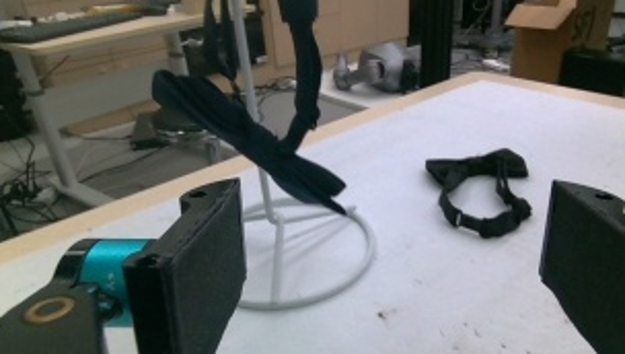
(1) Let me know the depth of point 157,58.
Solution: Approximately 84.4 inches.
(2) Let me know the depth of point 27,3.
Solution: Approximately 82.3 inches.
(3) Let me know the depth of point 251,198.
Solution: Approximately 16.8 inches.
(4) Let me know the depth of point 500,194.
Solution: Approximately 15.0 inches.
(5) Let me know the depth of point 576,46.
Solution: Approximately 84.1 inches.
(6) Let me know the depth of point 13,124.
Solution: Approximately 95.0 inches.
